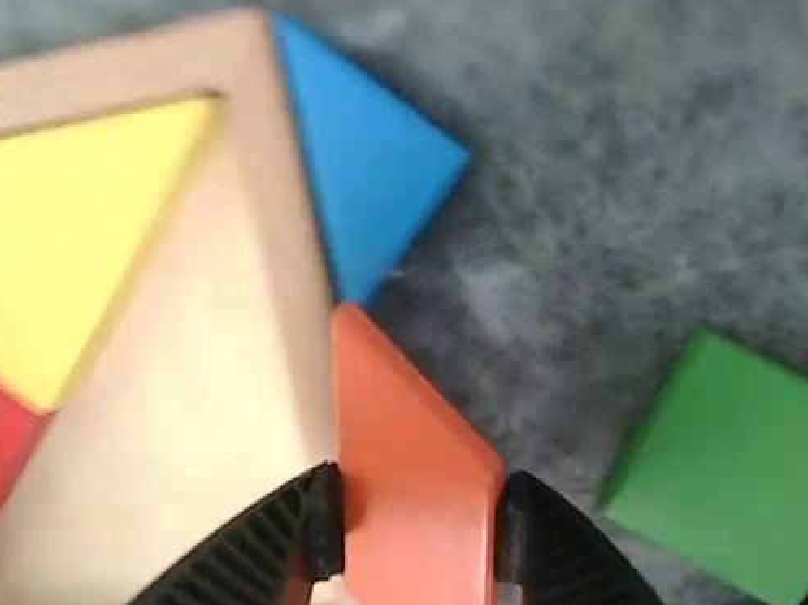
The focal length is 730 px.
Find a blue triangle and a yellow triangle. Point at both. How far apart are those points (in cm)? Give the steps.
Blue triangle: at (361, 163), depth ≈ 11.7 cm
Yellow triangle: at (18, 228), depth ≈ 13.4 cm
Gap across the image ≈ 6.4 cm
Depth gap = 13.4 - 11.7 = 1.7 cm
Total distance = √(gap across the image² + depth gap²) = √(6.4² + 1.7²) = 6.6 cm
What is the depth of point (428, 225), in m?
0.126
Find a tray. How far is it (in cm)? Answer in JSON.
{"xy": [286, 228], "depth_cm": 12.2}
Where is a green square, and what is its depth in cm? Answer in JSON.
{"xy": [751, 470], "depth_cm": 12.0}
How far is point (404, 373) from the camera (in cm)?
11.0
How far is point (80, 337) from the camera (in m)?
0.140
